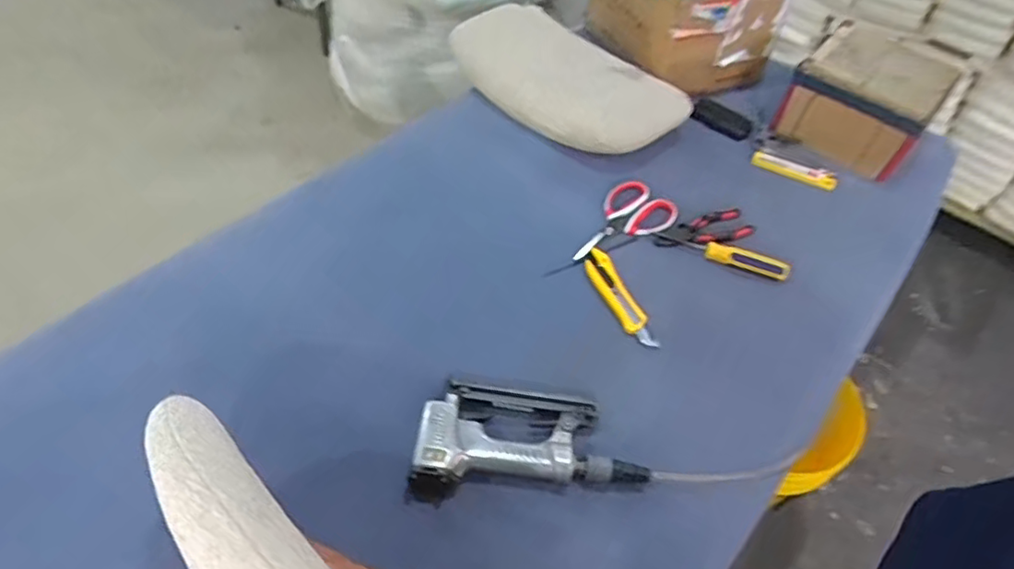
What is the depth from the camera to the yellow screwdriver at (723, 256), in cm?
88.4
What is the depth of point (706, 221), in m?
0.903
